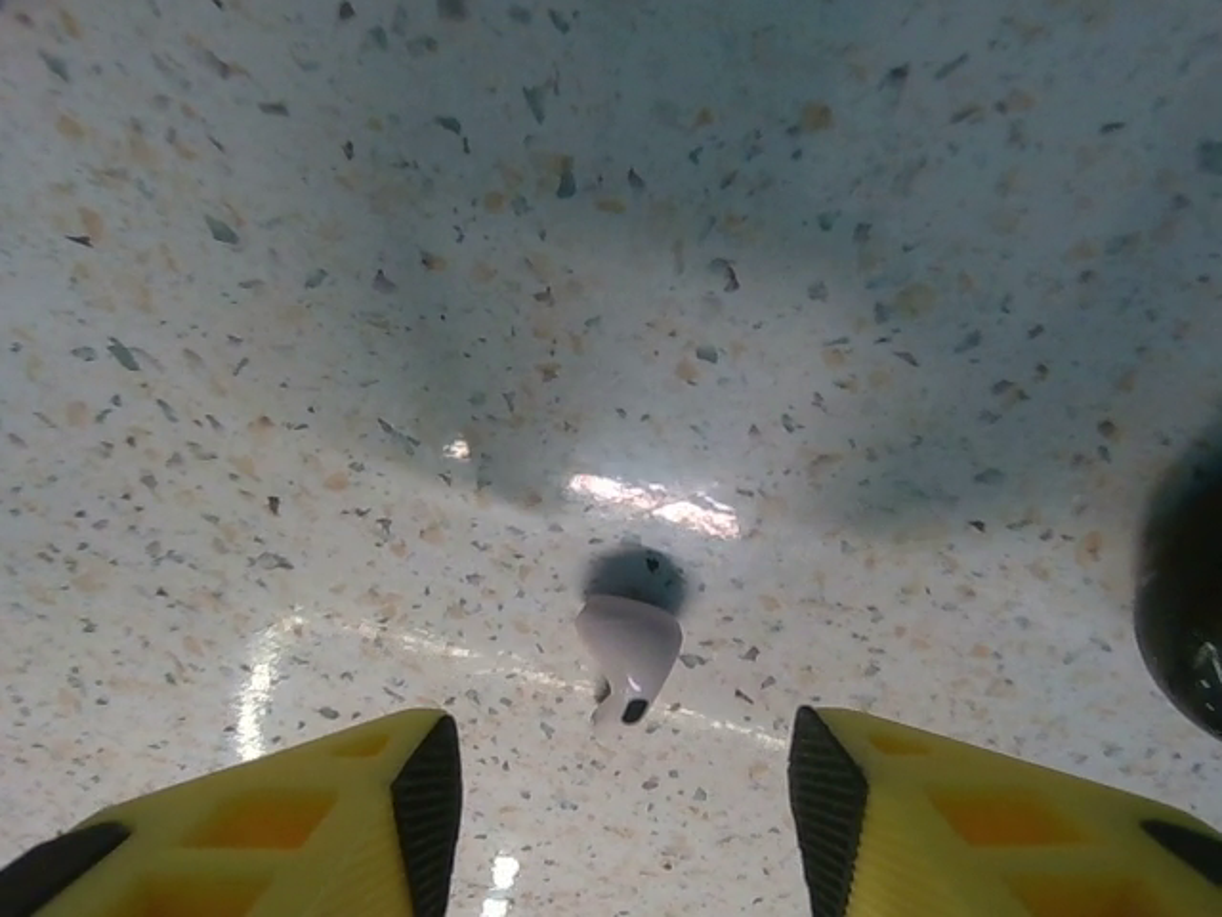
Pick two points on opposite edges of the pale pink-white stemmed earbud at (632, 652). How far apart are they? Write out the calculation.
Real span ≈ 1.8 cm
Opposite edges: (624, 598), (643, 715)
Apparent span = sqrt((643 - 624)^2 + (715 - 598)^2) = 119 px
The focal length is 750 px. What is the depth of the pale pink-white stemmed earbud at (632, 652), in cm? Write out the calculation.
Depth = focal length * real span / apparent span = 750 * 1.8 / 119 = 11.3 cm
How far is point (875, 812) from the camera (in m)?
0.065
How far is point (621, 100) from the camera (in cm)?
8.2
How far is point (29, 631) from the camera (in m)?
0.138
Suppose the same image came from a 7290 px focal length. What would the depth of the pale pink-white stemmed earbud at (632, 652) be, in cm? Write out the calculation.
Depth = focal length * real span / apparent span = 7290 * 1.8 / 119 = 110.3 cm
